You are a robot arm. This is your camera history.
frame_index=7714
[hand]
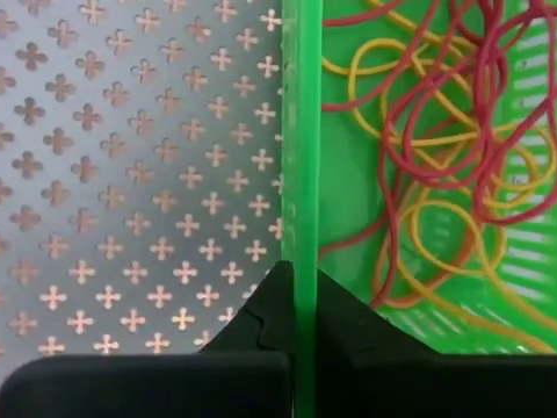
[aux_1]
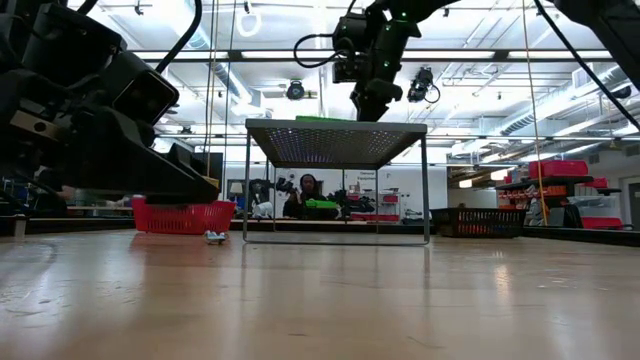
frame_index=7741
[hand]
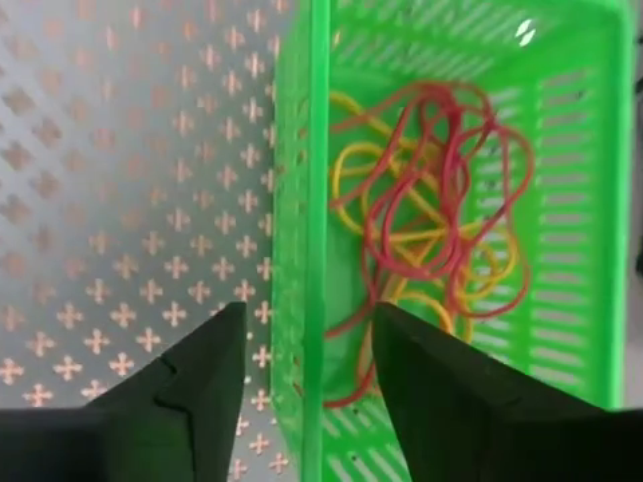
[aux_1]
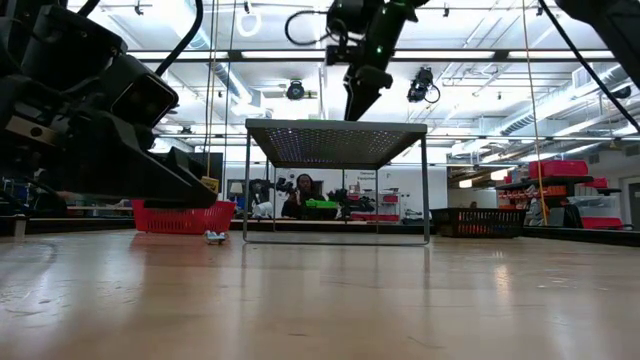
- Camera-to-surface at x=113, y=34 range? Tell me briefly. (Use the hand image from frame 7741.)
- Somewhere near 0.265 meters.
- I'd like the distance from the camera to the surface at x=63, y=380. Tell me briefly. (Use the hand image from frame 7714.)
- Depth: 0.035 meters.
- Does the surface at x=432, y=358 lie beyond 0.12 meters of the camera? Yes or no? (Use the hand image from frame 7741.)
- No.
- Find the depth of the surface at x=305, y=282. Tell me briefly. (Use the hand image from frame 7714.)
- Close to 0.077 meters.
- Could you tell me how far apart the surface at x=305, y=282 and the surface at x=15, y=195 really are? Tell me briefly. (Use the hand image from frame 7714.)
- Best guess: 0.191 meters.
